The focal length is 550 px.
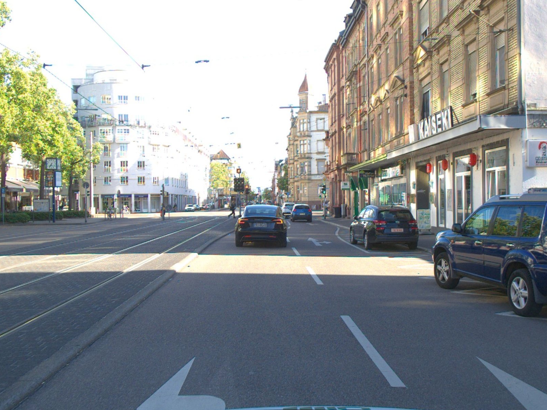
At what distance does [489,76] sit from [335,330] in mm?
15232

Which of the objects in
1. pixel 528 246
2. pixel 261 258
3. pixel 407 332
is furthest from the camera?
pixel 261 258

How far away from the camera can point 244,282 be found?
1091 cm

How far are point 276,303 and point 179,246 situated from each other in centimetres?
1093

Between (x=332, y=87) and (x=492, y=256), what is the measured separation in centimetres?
5279

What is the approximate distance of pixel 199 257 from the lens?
15.9 m

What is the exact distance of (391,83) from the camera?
32957 millimetres

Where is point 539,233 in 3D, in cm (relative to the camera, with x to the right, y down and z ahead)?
(391, 40, 795)

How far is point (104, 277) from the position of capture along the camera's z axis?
11478 millimetres

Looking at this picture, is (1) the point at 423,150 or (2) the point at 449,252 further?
(1) the point at 423,150

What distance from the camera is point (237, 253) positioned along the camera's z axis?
1714 centimetres

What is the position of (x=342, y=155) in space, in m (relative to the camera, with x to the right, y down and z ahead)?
(6.88, -4.70, 54.40)

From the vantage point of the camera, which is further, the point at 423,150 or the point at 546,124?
the point at 423,150

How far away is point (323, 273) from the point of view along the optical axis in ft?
40.6

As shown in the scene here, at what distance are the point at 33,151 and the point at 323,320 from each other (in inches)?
1894

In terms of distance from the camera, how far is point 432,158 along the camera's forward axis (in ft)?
82.6

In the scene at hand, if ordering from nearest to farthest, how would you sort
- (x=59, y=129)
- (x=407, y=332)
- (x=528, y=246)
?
(x=407, y=332) < (x=528, y=246) < (x=59, y=129)

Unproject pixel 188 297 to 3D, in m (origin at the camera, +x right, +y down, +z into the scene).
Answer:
(-1.39, 1.45, 9.18)

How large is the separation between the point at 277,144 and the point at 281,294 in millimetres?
62839

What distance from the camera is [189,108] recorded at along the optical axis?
4127 centimetres

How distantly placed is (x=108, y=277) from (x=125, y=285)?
59.5 inches

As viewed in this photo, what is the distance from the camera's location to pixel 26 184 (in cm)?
6712
